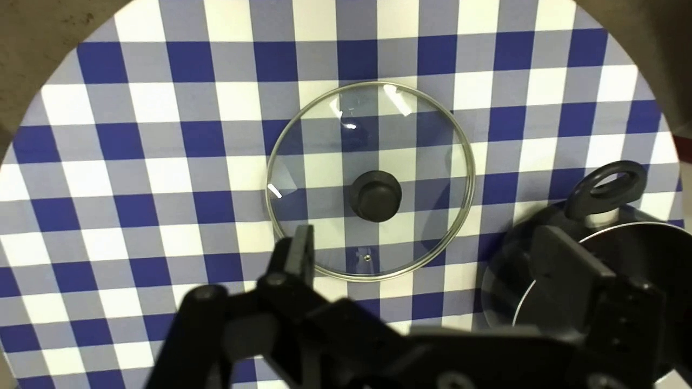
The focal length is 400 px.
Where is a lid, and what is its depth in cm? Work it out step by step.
Position in the image: (371, 168)
Edge pixels: (298, 114), (445, 246)
Span in pixels = sqrt((445 - 298)**2 + (246 - 114)**2) = 198 px
True span ~ 25.4 cm
Depth = focal length * true span / span in pixels = 400 * 25.4 / 198 = 51.3 cm
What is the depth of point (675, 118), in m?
1.491
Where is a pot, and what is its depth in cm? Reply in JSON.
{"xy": [638, 245], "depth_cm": 48.7}
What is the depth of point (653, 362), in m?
0.081
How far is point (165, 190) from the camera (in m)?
0.469
